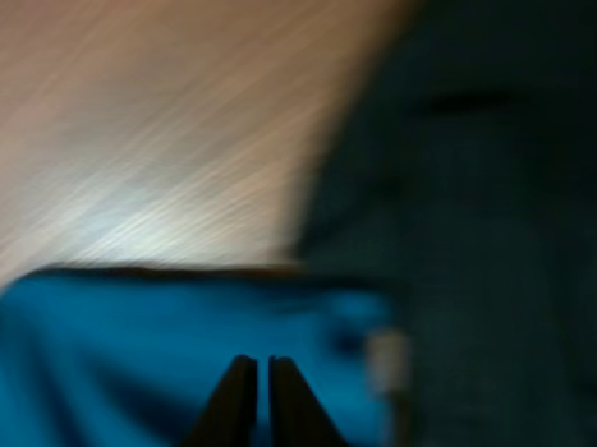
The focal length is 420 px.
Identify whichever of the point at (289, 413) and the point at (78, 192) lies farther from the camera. The point at (78, 192).
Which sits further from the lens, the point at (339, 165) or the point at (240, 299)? The point at (240, 299).
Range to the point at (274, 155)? Approx. 16.4 cm.
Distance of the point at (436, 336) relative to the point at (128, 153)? Approx. 15.1 cm.
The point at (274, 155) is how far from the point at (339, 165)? Approx. 2.6 cm.
